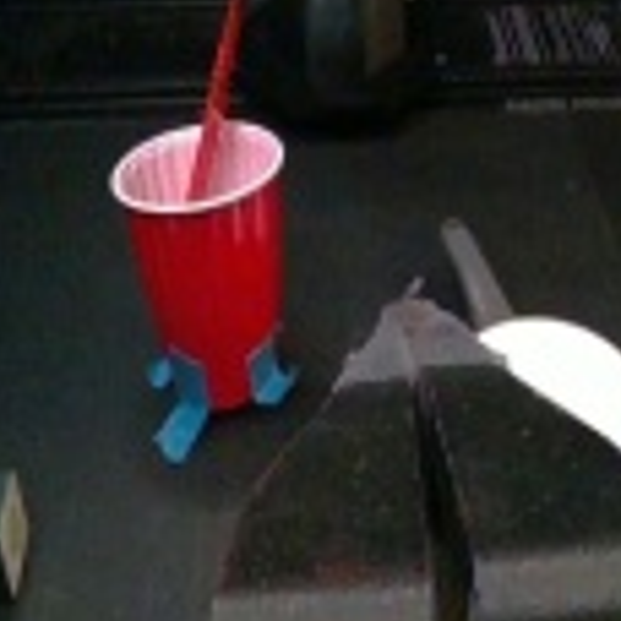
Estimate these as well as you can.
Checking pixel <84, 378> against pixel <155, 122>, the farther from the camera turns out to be pixel <155, 122>.
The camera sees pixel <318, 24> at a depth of 682 millimeters.
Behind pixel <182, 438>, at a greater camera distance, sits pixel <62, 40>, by 333 millimeters.
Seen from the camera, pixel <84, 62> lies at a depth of 797 millimeters.
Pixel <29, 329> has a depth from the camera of 574 millimeters.
